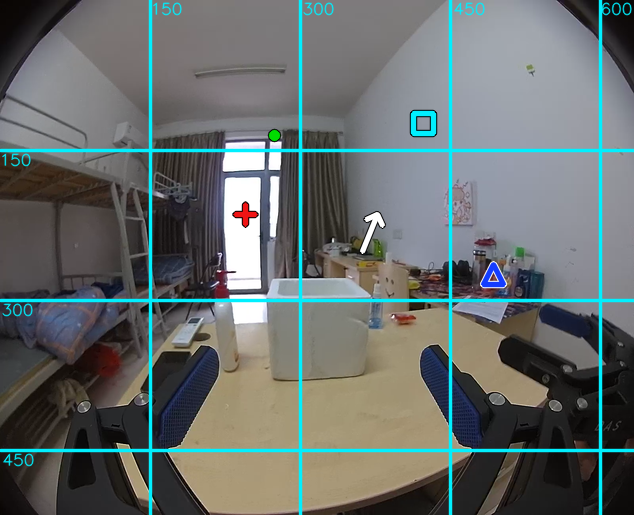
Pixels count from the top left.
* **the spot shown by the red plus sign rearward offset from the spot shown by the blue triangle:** 2.74 metres
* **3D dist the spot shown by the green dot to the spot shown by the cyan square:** 2.72 metres
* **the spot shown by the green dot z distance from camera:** 3.56 metres
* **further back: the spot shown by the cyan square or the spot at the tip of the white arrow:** The spot at the tip of the white arrow
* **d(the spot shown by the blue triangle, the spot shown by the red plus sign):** 3.61 metres
